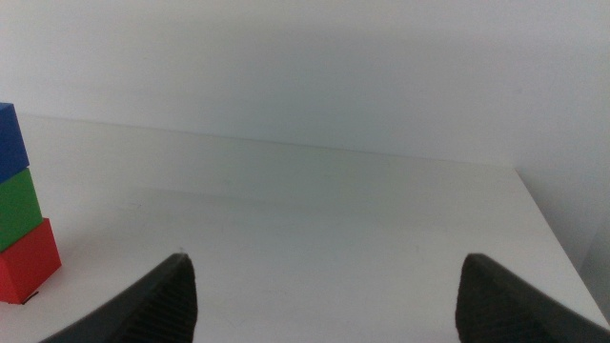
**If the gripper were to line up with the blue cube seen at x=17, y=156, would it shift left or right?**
Going by the photo, left.

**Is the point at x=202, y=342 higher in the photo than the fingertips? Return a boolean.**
False.

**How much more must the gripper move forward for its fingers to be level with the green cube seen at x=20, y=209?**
20.0 centimetres in the pointing direction.

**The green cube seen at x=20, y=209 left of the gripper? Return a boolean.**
True

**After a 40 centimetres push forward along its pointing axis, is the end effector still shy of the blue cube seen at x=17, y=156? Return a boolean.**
False

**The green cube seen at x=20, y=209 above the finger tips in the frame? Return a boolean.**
True.

